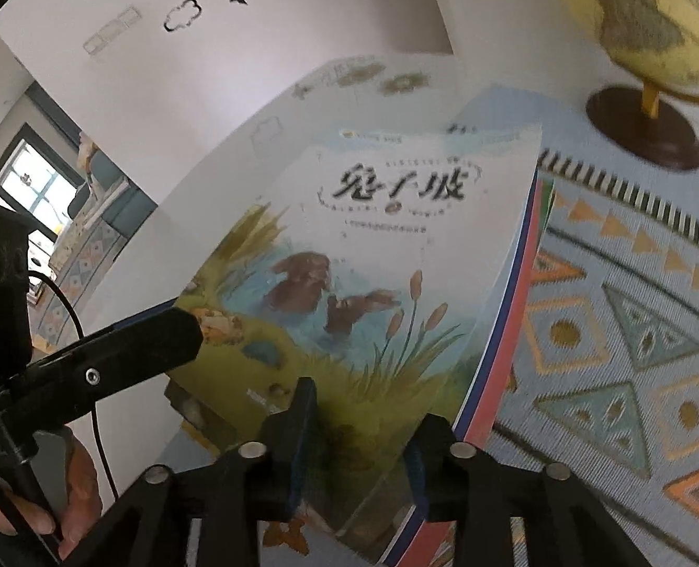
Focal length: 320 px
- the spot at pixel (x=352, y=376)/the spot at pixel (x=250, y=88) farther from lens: The spot at pixel (x=250, y=88)
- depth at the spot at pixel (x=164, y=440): 21.5 centimeters
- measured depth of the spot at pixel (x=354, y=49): 143.3 centimeters
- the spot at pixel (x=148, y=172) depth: 111.0 centimeters
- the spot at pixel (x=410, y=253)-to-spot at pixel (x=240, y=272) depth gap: 3.5 centimeters
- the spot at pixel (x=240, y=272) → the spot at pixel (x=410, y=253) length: 9.4 centimeters
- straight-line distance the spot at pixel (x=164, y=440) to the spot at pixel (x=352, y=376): 20.8 centimeters
